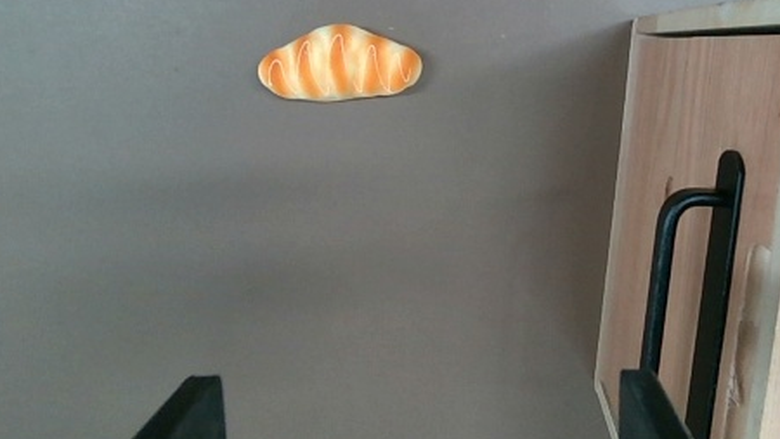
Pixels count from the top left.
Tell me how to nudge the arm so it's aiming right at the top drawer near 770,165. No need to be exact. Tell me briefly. Just 14 cm right and 2 cm up.
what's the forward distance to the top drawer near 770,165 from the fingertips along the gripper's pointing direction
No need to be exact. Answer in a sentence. The top drawer near 770,165 is 13 cm ahead.
